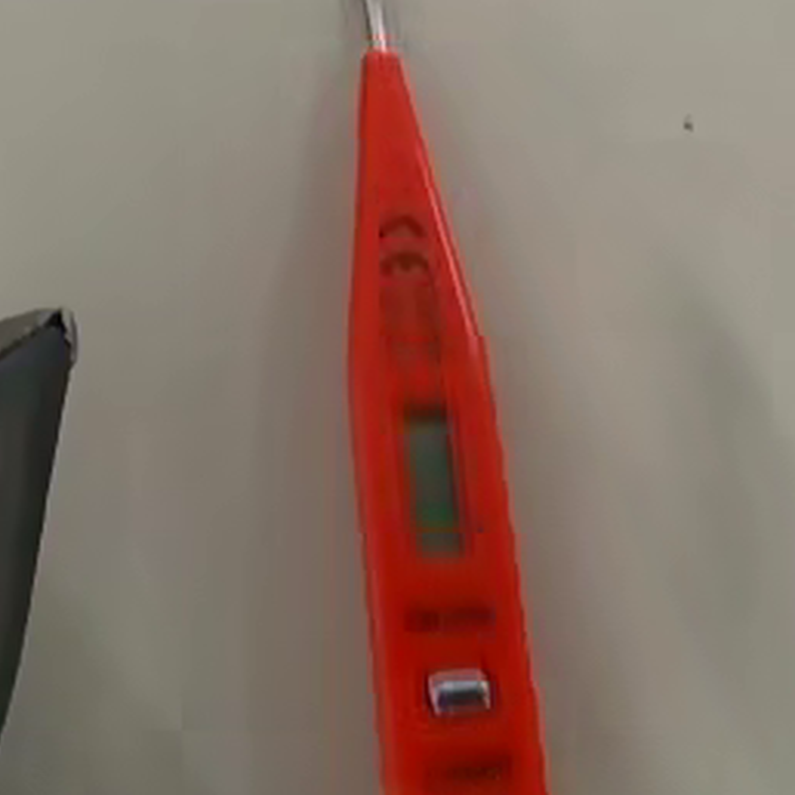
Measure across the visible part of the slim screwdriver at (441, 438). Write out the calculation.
Physical size: about 1.5 cm
Edge pixels: (354, 446), (498, 433)
Size in pixels = sqrt((498 - 354)^2 + (446 - 433)^2) = 145 px
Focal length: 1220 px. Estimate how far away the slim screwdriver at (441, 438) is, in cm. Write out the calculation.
Depth = focal length * physical size / size in pixels = 1220 * 1.5 / 145 = 12.6 cm
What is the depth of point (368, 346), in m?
0.131
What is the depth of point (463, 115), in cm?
14.7
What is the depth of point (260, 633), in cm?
12.3
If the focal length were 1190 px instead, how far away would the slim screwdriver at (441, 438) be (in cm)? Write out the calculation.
Depth = focal length * physical size / size in pixels = 1190 * 1.5 / 145 = 12.3 cm
